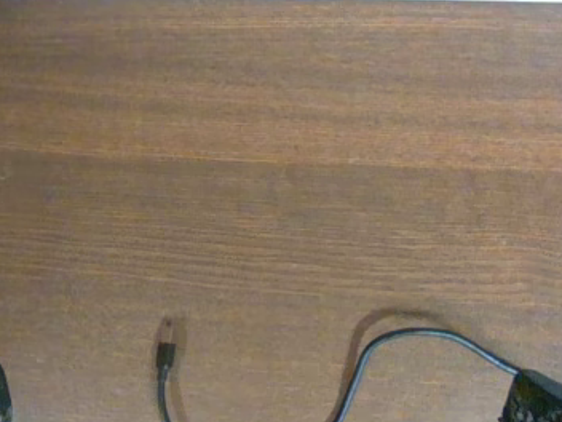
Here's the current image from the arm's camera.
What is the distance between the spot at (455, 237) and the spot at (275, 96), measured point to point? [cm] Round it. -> My estimate is 19 cm.
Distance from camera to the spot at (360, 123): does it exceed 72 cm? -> Nope
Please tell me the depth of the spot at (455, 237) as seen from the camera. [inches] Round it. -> Depth: 16 in.
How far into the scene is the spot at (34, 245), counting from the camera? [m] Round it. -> I'd estimate 0.42 m.
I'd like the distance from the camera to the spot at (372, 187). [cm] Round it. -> The spot at (372, 187) sits about 42 cm away.
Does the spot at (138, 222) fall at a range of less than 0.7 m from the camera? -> Yep
